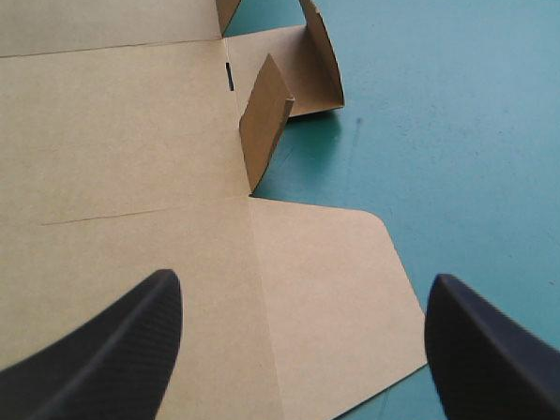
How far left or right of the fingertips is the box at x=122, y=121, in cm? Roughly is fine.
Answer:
left: 17 cm
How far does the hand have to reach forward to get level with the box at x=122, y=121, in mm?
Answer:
around 324 mm
